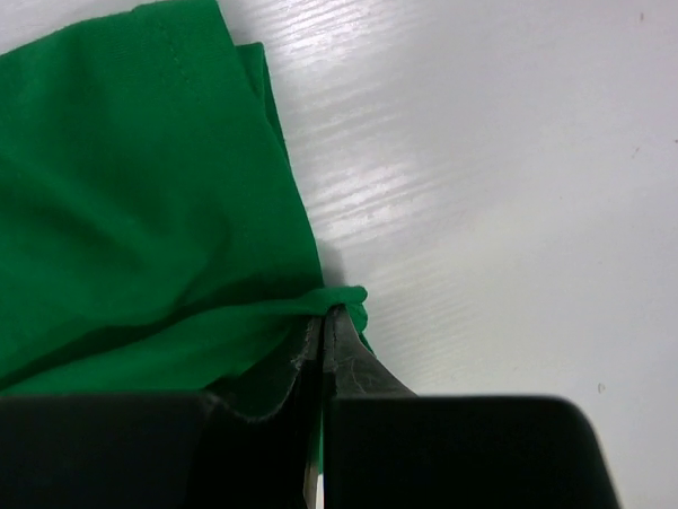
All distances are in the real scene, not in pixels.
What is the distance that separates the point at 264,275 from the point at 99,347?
63 millimetres

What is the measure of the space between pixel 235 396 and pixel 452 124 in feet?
0.388

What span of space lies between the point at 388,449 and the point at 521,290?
176 millimetres

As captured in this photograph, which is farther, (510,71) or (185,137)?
(510,71)

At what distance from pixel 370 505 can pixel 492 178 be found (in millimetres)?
153

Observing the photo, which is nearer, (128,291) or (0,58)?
(0,58)

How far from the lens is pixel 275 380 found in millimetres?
84

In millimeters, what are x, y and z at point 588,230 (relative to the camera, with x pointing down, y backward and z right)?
(-10, -186, 105)

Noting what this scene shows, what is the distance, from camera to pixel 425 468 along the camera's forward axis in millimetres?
31

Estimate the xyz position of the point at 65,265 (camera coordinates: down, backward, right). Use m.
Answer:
(0.003, -0.135, -0.083)

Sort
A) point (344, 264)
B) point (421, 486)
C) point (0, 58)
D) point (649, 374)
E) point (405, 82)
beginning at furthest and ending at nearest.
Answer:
1. point (649, 374)
2. point (344, 264)
3. point (405, 82)
4. point (0, 58)
5. point (421, 486)

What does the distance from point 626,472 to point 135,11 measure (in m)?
0.342

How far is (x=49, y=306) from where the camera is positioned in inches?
5.65

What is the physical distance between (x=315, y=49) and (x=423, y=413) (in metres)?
0.124

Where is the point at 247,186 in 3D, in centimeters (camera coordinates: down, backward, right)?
(-2.1, -13.9, -2.8)

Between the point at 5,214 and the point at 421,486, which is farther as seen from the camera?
the point at 5,214

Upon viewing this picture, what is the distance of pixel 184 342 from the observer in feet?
0.510

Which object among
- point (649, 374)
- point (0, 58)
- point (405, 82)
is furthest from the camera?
point (649, 374)

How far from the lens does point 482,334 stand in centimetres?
19.5

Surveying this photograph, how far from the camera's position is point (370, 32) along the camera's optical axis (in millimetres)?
135

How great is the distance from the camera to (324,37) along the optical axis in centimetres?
13.2

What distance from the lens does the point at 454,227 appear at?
16.9cm

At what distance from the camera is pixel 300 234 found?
15.0 cm
